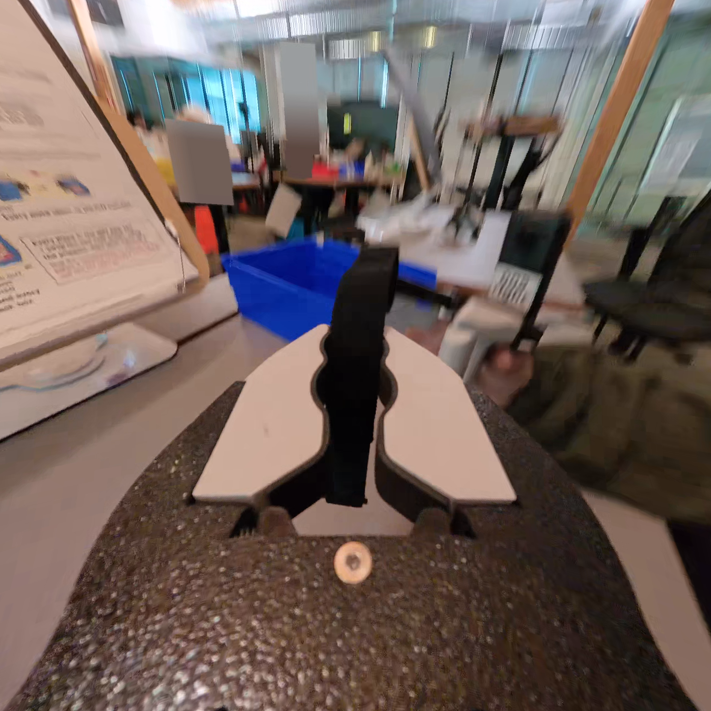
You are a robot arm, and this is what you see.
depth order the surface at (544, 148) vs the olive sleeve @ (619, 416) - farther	The surface at (544, 148)
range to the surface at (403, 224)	123.9 centimeters
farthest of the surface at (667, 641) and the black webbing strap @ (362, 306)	The surface at (667, 641)
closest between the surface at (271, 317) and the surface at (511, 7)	The surface at (271, 317)
